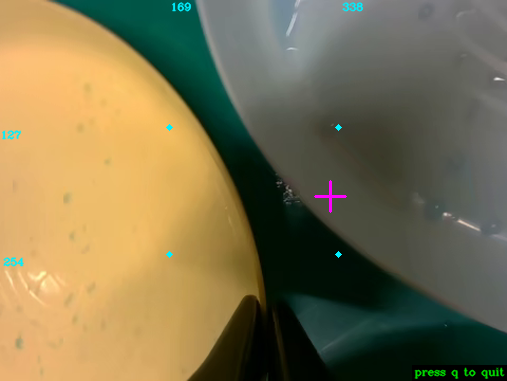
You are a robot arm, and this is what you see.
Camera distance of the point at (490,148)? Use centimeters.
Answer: 8.0 cm
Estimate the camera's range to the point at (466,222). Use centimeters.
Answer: 8.4 cm
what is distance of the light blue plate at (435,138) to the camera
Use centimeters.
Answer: 8.3 cm
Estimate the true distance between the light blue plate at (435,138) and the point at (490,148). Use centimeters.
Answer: 1.2 cm
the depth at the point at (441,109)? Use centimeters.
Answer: 8.2 cm
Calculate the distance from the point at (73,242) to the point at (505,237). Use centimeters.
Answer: 14.2 cm
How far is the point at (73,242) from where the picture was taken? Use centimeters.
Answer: 13.4 cm
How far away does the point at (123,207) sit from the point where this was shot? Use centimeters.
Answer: 12.5 cm
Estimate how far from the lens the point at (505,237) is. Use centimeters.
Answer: 8.1 cm
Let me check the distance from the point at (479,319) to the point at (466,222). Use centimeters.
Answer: 2.8 cm
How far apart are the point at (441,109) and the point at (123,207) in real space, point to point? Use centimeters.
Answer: 10.6 cm
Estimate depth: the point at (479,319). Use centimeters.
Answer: 8.9 cm
